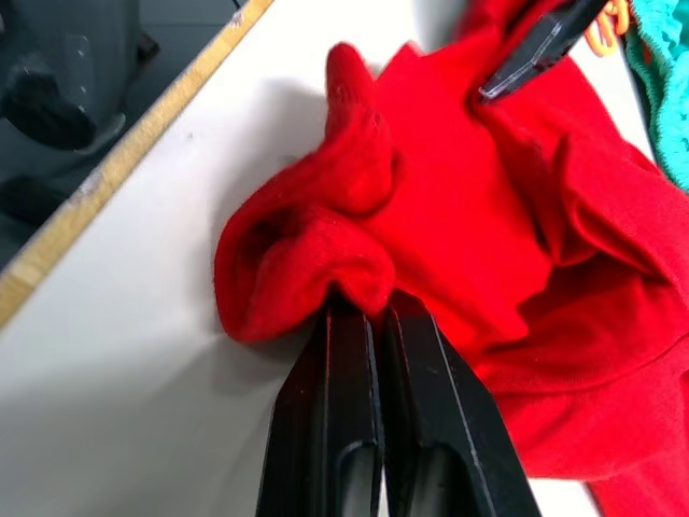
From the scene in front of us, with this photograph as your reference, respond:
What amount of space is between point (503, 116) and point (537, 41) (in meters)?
0.03

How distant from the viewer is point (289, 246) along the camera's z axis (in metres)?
0.07

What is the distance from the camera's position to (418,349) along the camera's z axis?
6.9 cm

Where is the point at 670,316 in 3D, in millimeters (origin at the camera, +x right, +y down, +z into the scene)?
(87, 16, 111)

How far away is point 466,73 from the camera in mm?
142

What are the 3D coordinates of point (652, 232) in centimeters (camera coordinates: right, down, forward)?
(8.6, -0.6, 11.6)

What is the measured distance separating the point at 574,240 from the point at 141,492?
121 mm

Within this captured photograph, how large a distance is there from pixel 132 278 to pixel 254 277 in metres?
0.02

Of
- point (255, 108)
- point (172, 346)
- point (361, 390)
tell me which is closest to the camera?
point (361, 390)

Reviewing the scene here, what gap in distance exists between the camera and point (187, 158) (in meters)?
0.09

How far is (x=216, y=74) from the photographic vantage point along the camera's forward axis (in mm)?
105

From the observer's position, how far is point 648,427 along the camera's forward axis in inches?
4.21

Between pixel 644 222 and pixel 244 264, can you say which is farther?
pixel 644 222

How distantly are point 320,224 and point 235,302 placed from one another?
0.02 metres

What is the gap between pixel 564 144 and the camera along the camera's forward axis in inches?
4.76

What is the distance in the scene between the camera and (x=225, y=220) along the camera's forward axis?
0.09m

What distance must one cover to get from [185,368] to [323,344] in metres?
0.03

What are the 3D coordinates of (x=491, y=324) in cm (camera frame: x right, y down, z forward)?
(3.6, 1.7, 10.5)

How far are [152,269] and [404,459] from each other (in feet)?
0.19

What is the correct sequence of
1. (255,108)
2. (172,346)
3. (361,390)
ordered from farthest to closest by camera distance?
(255,108) > (172,346) > (361,390)

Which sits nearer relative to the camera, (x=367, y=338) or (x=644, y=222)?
(x=367, y=338)

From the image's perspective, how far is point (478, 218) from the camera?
12.0 centimetres

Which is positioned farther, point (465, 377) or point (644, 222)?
point (644, 222)
